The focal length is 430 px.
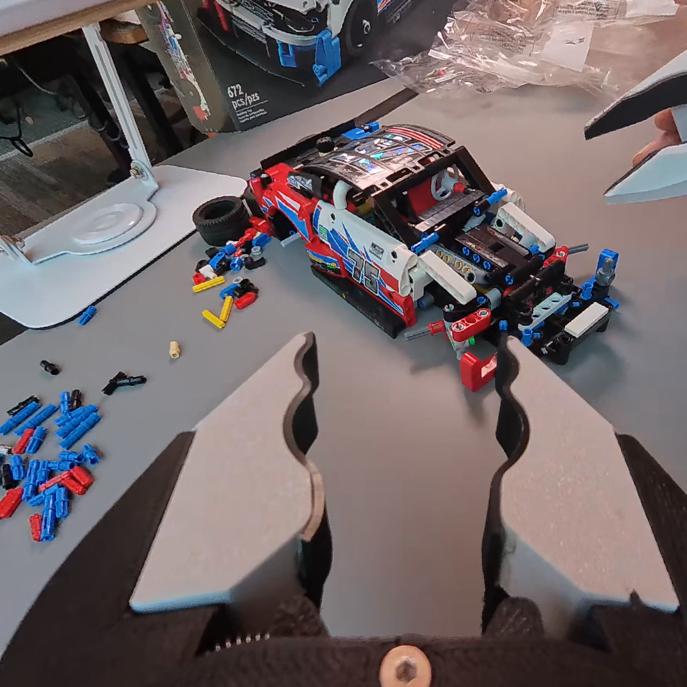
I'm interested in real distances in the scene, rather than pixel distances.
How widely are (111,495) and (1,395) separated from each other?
0.449 feet

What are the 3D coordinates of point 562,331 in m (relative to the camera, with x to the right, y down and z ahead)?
(0.116, -0.006, 0.212)

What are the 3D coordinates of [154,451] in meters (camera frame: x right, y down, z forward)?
(-0.099, 0.061, 0.251)

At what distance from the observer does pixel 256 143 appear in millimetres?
535

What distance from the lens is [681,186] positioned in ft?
0.553

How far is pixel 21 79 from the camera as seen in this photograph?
4.698 ft

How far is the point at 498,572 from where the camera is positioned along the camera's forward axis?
6.9cm

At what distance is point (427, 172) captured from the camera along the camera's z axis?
25.8cm

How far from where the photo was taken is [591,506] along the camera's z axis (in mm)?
67

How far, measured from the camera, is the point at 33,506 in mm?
243

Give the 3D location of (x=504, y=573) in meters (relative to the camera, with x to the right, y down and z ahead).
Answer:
(0.028, 0.039, 0.067)

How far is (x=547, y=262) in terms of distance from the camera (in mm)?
234

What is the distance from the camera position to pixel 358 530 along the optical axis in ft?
0.611
